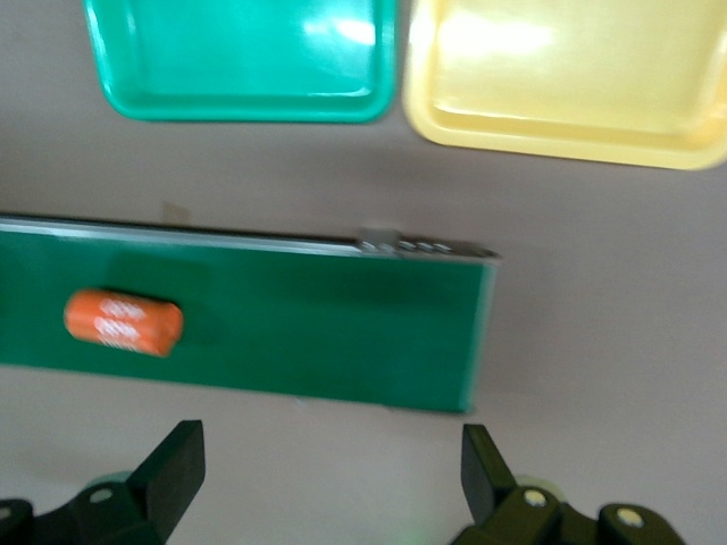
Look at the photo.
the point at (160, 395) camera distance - 0.532 m
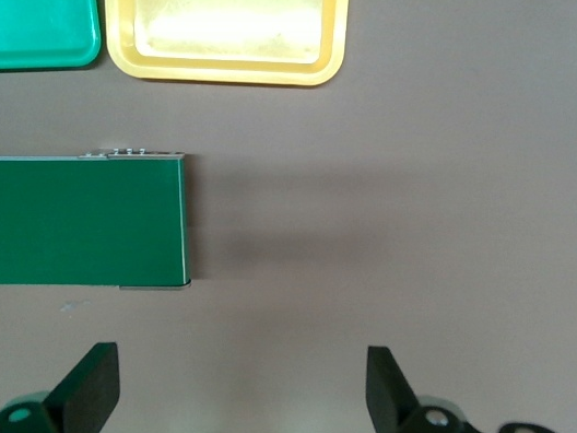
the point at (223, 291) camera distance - 0.576 m
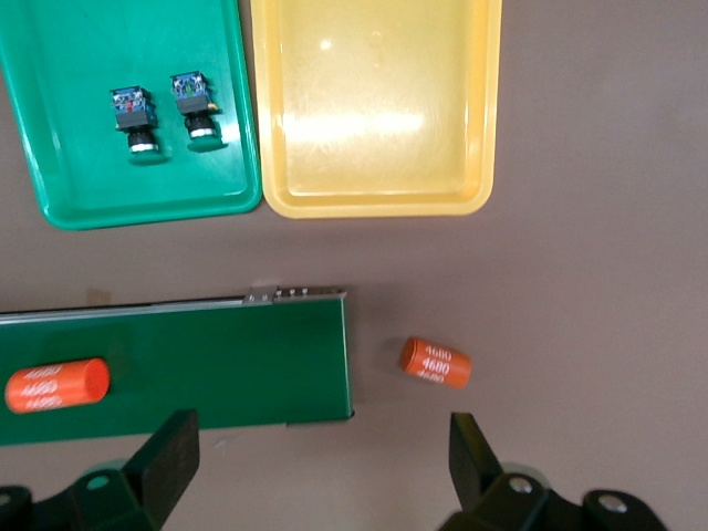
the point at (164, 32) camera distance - 0.469 m
